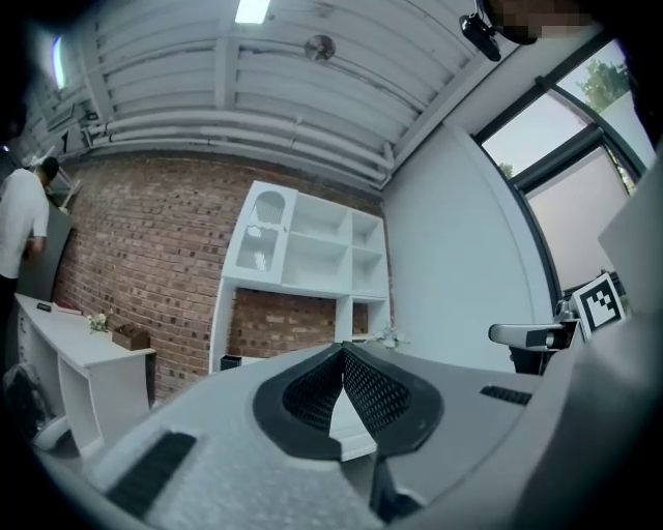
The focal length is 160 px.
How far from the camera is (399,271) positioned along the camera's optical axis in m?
1.36

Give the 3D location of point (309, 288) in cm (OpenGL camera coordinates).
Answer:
(-13.8, -12.1, -81.4)

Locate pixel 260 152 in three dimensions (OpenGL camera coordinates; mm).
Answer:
(-729, 1101, -1247)

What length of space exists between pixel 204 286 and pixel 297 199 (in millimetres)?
855

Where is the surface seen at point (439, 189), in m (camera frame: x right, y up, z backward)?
(0.818, 0.594, -1.029)

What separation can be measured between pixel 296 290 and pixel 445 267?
0.97 metres

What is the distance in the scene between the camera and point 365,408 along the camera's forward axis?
2.89 inches

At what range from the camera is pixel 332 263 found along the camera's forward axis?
1169 millimetres

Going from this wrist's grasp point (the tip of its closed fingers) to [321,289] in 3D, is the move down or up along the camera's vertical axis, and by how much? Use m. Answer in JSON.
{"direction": "down", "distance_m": 0.076}

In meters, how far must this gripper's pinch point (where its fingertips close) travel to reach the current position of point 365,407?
0.05

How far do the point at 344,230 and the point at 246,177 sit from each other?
1.02 m

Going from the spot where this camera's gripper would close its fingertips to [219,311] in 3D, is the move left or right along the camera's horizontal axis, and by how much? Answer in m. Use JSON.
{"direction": "left", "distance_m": 0.559}

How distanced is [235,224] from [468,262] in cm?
160.8

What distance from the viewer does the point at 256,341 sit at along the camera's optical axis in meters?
0.88

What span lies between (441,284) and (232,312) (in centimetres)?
139.0

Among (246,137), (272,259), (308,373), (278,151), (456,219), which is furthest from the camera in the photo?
(278,151)

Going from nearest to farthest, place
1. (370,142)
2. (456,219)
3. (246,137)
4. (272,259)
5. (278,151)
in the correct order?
(272,259)
(456,219)
(246,137)
(278,151)
(370,142)

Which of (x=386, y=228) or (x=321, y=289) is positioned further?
(x=386, y=228)

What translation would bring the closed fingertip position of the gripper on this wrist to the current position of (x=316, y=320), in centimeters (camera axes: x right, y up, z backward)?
(-14.1, -33.4, -95.1)

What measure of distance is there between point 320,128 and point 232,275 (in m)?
1.63

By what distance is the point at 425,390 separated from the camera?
1.94 inches

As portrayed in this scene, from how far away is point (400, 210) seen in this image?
57.39 inches

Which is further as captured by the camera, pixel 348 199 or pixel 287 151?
pixel 348 199

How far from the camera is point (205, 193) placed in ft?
3.31

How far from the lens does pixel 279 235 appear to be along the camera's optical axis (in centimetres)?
82.0

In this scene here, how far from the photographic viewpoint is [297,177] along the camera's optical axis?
55.21 inches
